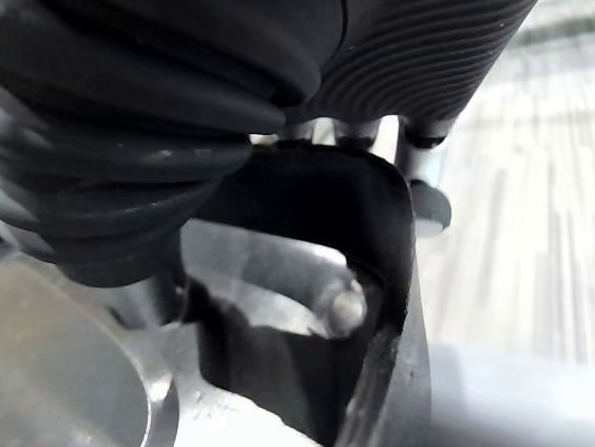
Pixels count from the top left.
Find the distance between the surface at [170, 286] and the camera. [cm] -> 8.6 cm
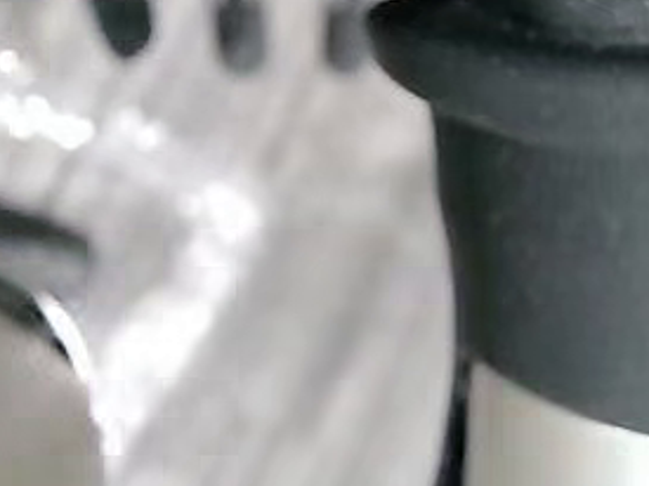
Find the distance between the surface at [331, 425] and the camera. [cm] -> 58.0 cm
